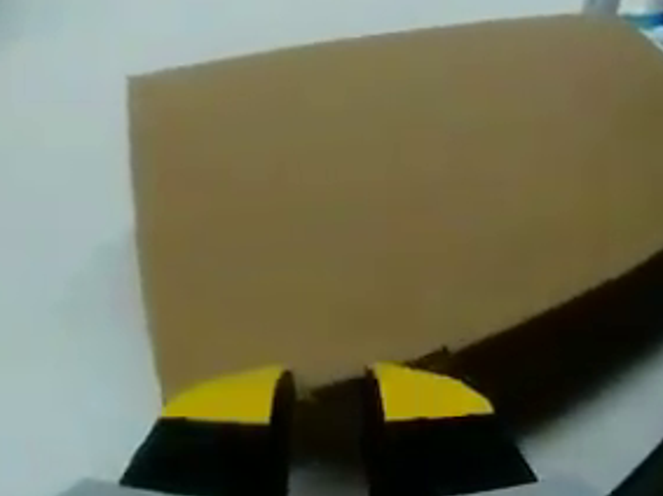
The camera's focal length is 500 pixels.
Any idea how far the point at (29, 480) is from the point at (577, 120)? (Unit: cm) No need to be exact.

30 centimeters

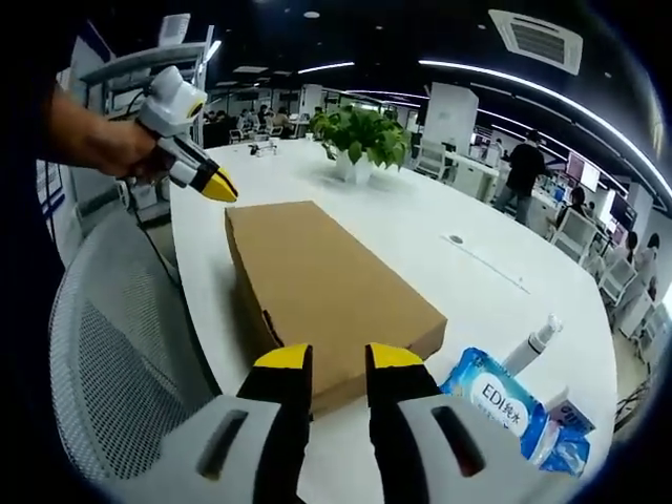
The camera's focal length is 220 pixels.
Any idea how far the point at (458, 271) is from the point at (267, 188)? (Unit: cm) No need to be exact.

61 centimeters

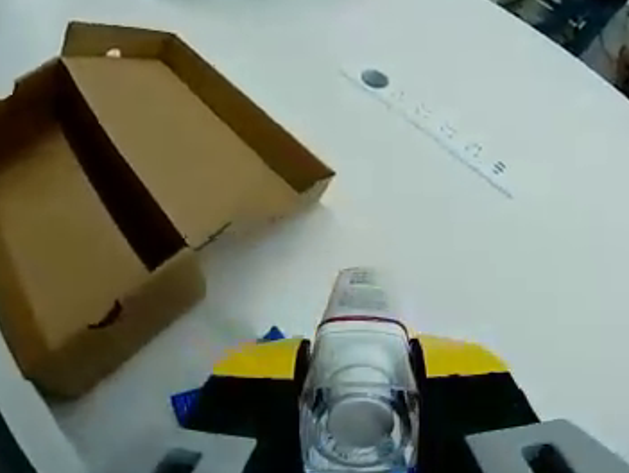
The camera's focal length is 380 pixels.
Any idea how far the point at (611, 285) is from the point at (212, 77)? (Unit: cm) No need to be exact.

55 centimeters

